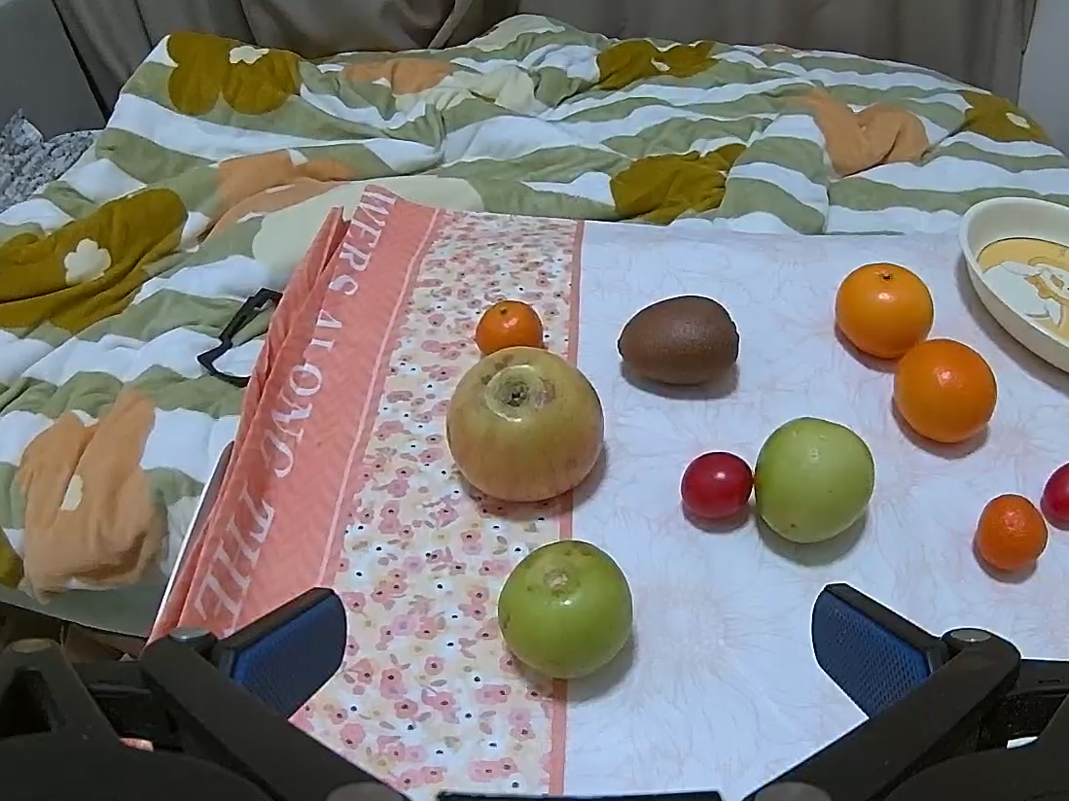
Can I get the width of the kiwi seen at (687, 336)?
63 millimeters
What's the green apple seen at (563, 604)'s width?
52 millimeters
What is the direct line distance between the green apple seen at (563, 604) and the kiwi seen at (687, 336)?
170 millimeters
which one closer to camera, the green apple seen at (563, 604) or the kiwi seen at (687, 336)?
the green apple
